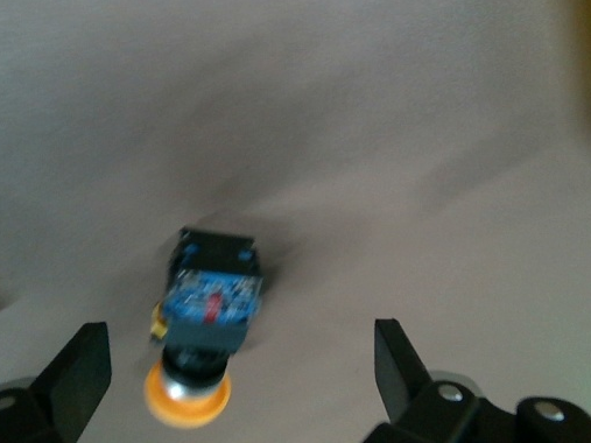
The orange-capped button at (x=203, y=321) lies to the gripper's left.
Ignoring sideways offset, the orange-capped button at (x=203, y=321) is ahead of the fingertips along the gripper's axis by 0.015 meters.
